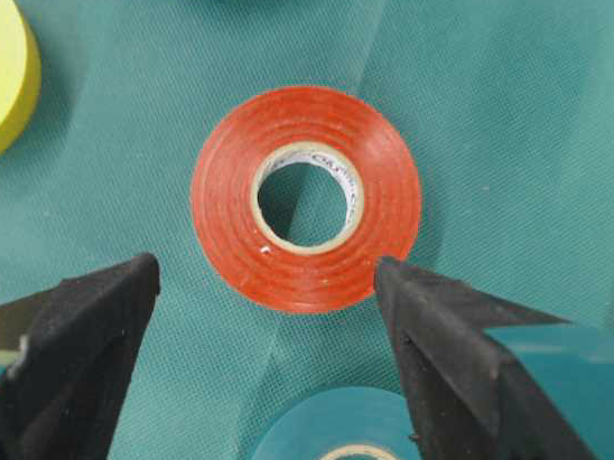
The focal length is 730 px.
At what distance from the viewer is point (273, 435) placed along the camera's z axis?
0.223 metres

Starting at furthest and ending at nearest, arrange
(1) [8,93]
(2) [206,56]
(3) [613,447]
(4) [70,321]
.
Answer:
(2) [206,56] > (1) [8,93] > (4) [70,321] > (3) [613,447]

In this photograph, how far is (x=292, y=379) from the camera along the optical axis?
0.798 ft

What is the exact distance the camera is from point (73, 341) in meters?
0.102

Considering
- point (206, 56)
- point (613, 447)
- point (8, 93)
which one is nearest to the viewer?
point (613, 447)

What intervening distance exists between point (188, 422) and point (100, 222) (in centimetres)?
7.3

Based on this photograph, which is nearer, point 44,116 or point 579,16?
point 44,116

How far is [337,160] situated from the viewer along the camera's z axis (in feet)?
0.780

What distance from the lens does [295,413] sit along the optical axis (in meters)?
0.224

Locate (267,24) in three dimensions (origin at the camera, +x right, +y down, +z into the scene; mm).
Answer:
(-14, -73, 261)

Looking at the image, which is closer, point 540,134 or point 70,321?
point 70,321

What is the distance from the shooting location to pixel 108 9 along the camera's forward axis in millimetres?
256

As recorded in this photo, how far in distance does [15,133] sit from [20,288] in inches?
2.03

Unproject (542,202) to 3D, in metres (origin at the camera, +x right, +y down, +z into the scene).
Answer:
(0.084, -0.010, 0.262)

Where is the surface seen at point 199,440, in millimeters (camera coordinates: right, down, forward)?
(-35, 69, 237)

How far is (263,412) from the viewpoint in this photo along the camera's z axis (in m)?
0.241

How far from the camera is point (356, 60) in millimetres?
263

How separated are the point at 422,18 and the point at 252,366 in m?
0.139

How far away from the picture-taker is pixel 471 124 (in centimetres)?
26.3

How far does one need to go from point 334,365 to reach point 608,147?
0.419 ft

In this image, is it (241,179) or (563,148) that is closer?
(241,179)

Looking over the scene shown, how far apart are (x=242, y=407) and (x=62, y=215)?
88 millimetres
